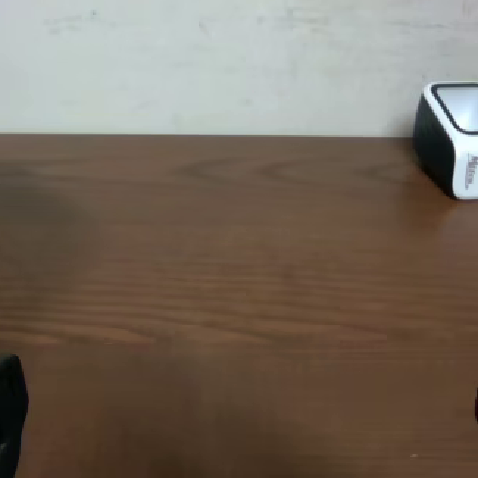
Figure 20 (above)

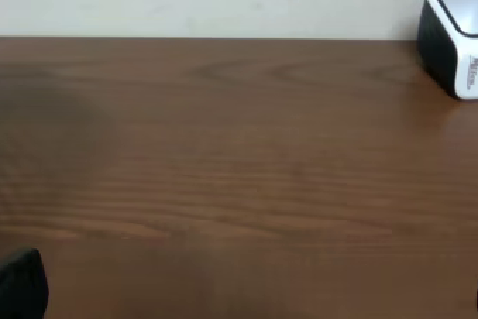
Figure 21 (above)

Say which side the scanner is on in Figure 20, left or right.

right

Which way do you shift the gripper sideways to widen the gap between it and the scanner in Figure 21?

left

